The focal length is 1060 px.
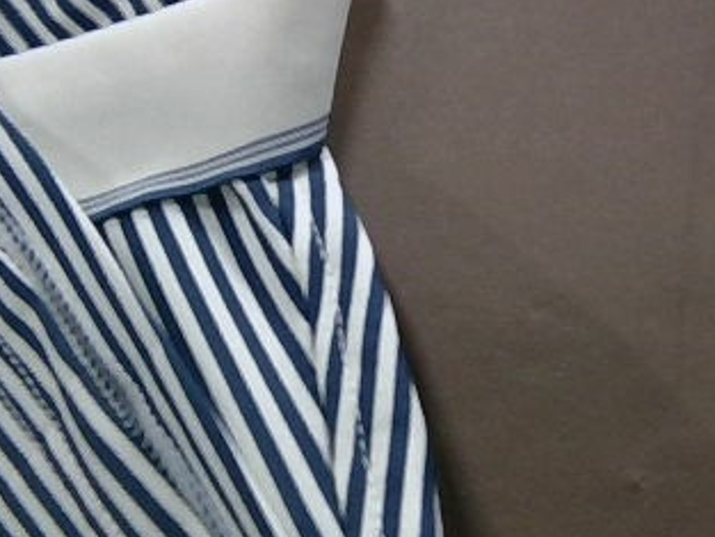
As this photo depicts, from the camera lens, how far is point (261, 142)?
210 millimetres

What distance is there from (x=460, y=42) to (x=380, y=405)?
74mm

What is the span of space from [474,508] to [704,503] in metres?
0.042

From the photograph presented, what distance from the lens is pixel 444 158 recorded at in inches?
8.26

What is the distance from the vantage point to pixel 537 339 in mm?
201

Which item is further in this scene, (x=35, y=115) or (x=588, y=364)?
(x=35, y=115)

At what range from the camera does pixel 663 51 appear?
0.202 m

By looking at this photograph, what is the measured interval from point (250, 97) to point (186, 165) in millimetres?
19

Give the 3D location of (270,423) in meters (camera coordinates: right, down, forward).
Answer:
(-0.016, 0.029, 0.199)

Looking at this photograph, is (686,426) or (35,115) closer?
(686,426)

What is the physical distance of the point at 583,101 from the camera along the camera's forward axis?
205 millimetres

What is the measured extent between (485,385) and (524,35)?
6.9 cm

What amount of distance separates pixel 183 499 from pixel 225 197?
6.0 centimetres

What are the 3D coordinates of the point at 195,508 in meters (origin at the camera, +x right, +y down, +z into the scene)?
(-0.031, 0.046, 0.200)

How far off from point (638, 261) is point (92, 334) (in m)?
0.106

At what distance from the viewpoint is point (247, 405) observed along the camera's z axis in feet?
0.657

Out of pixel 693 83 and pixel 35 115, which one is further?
pixel 35 115

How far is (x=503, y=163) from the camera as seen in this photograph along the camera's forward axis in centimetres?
20.7

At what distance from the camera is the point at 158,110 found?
0.704 ft

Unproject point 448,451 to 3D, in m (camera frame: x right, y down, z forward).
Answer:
(0.018, 0.035, 0.202)

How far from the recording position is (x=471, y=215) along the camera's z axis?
20.7cm
